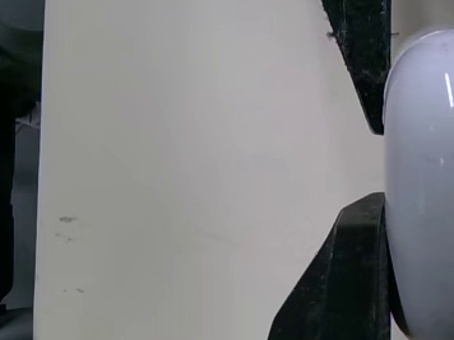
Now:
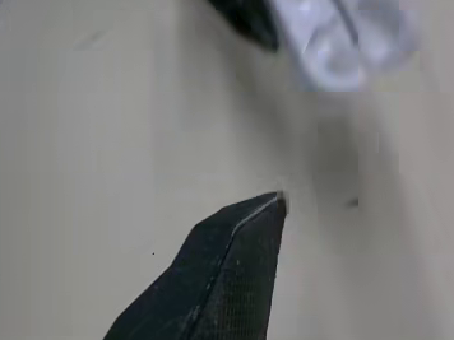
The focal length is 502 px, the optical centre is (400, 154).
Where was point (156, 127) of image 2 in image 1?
out of view
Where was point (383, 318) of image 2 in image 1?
out of view
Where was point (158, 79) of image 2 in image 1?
out of view
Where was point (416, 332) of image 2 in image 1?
out of view
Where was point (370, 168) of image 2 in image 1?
out of view
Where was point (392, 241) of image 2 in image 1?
out of view
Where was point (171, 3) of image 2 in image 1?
out of view
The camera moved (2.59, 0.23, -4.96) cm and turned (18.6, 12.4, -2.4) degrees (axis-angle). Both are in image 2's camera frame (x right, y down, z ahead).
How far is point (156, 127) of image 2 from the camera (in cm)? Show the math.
In image 1: out of view, so can't triangulate
Depth by eye ≈ 22.6 cm
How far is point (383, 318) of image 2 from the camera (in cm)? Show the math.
In image 1: out of view, so can't triangulate
Depth by eye ≈ 21.0 cm
